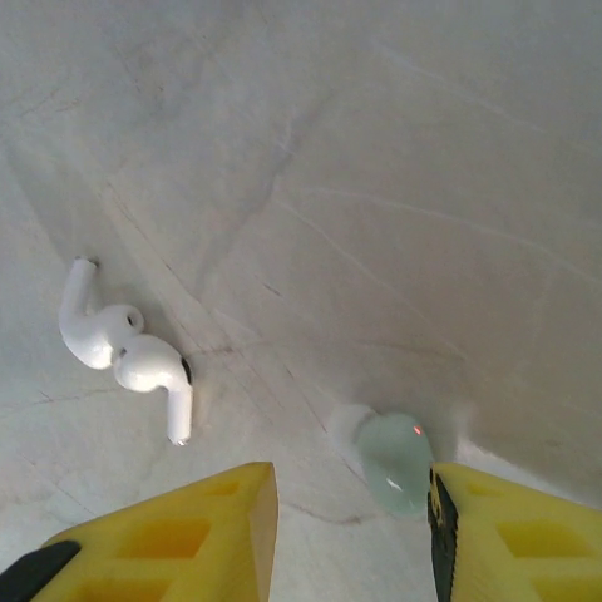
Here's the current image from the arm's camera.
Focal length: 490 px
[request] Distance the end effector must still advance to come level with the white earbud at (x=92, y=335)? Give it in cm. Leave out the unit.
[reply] 5.0
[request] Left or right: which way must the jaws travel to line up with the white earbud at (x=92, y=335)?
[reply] left
